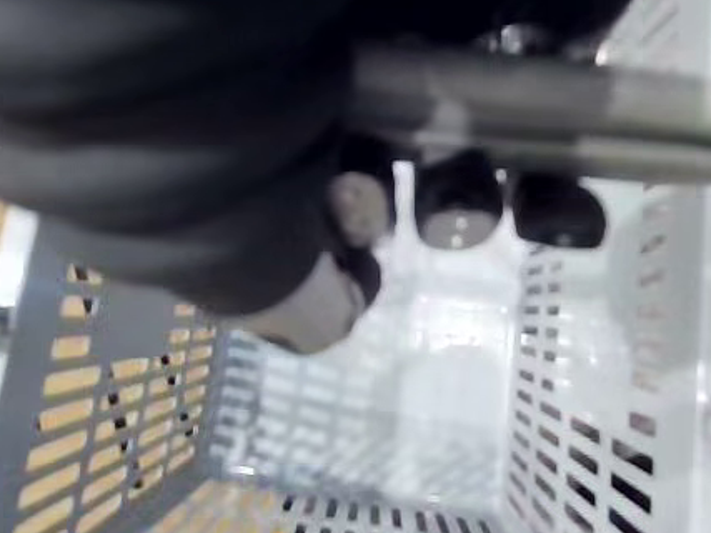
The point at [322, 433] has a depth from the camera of 13.4 in.
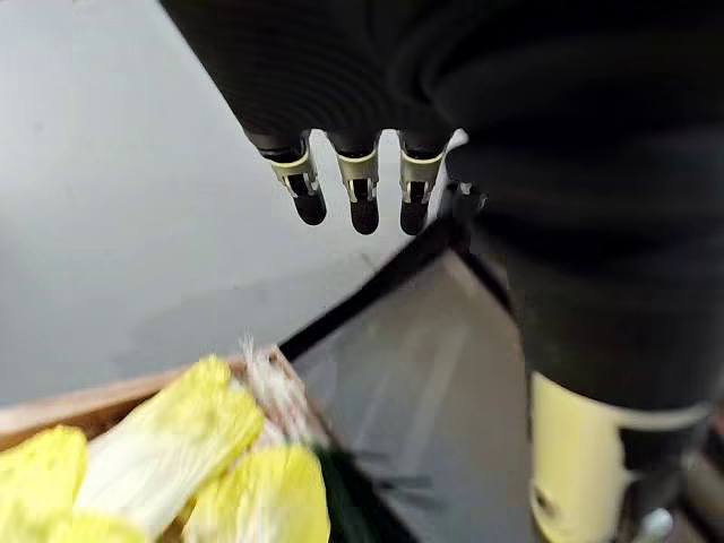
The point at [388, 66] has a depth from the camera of 2.4 in.
